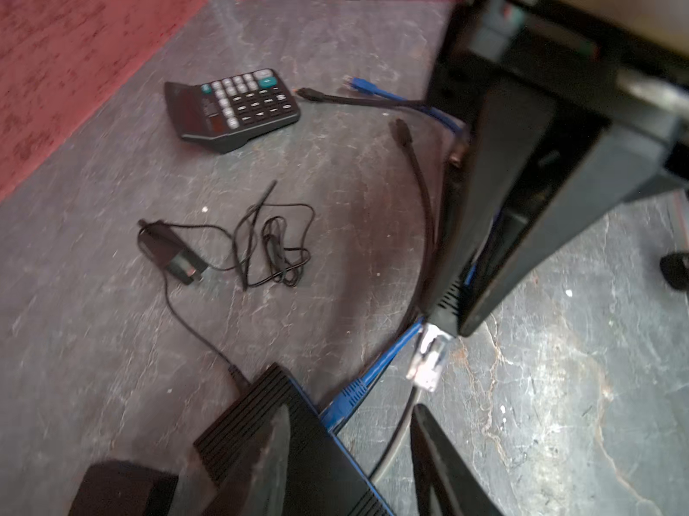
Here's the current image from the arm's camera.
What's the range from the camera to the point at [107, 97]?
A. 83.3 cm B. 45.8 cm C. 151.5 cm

B

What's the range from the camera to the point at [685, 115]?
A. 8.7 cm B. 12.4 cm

A

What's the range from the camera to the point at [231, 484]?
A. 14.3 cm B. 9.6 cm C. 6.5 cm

C

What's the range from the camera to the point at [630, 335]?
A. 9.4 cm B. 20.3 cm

B

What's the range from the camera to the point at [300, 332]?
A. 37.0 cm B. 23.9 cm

B

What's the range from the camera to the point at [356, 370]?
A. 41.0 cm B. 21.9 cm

B

